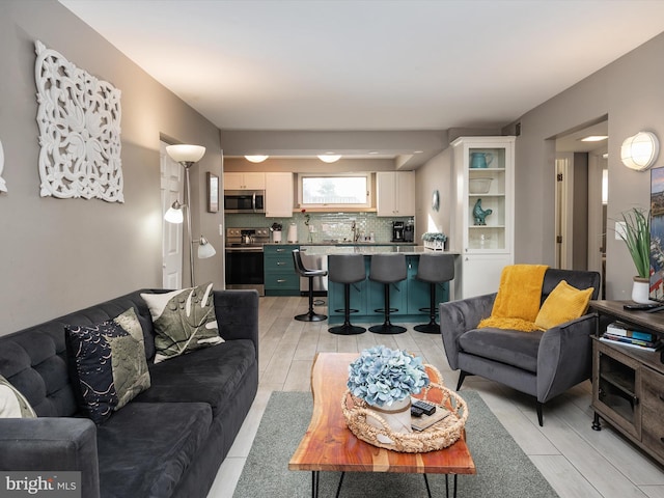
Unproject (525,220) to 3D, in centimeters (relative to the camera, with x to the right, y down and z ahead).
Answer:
(227, -34, 530)

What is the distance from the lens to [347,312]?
5410 mm

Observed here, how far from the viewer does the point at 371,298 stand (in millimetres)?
5770

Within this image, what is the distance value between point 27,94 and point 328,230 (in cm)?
672

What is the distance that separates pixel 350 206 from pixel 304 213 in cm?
89

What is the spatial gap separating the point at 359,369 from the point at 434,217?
5652 millimetres

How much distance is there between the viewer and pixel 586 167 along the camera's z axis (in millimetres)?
6555

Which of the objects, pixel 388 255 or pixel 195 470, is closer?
pixel 195 470

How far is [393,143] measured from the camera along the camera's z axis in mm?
6102

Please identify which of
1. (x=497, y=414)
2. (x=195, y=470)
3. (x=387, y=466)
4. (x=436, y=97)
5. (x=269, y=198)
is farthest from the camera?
(x=269, y=198)

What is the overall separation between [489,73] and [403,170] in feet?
15.6

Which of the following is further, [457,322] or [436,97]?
[436,97]

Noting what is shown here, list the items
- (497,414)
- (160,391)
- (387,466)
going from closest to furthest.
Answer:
1. (387,466)
2. (160,391)
3. (497,414)

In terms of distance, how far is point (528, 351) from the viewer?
3.01 m

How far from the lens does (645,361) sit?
94.3 inches

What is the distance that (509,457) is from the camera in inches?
97.3

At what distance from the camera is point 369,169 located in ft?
28.1

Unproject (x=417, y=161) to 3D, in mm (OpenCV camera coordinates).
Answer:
(1411, -1445, 7438)

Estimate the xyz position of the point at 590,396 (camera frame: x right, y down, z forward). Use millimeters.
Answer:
(1938, 1107, 3377)

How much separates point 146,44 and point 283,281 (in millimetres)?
5379

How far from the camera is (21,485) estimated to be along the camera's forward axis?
1.23 m

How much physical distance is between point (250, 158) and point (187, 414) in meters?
5.82

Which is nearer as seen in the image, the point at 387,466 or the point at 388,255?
the point at 387,466
